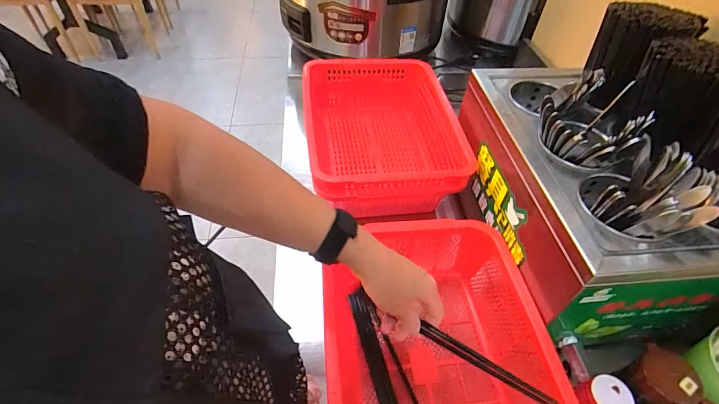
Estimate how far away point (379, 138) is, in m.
0.637
